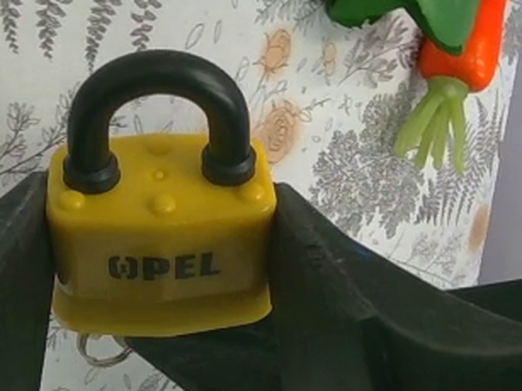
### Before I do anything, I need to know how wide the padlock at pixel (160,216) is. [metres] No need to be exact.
Around 0.04 m

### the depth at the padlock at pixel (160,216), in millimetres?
Around 122 mm

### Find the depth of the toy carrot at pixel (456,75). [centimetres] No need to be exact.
Around 38 cm

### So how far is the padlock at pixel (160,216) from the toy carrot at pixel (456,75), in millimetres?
Around 305 mm

